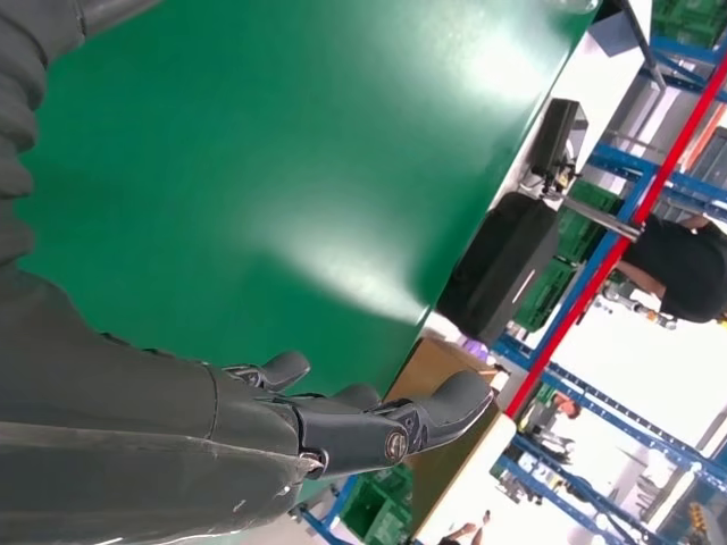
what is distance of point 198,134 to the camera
Around 31.7 cm

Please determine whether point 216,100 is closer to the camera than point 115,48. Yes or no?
No

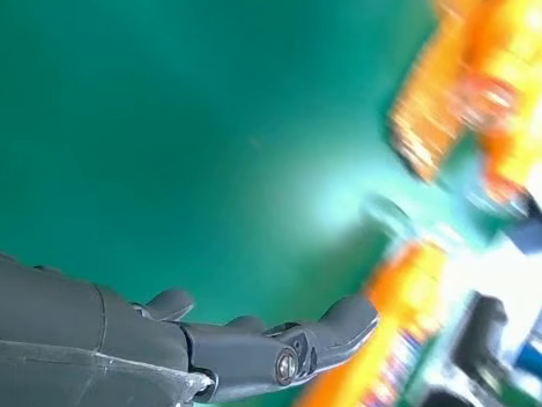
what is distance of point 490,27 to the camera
Around 46.9 cm

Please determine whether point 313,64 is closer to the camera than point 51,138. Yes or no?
No

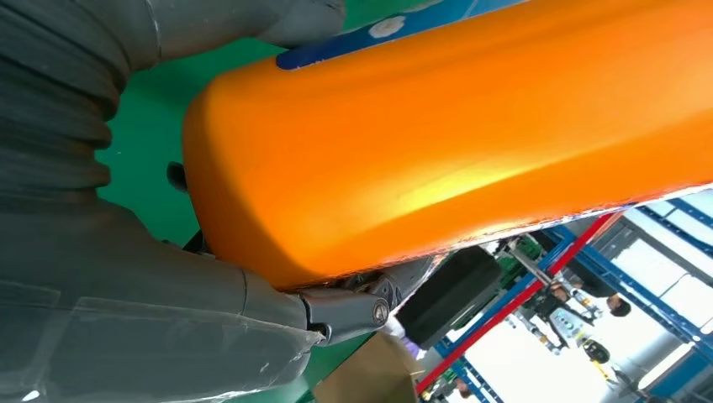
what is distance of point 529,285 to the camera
Around 222.8 cm

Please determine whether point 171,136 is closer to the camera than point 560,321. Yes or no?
Yes

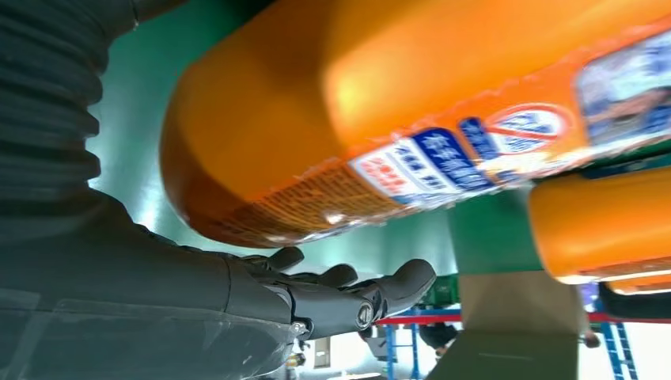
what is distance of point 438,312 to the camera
Around 237.7 cm

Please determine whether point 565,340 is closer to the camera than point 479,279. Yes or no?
Yes

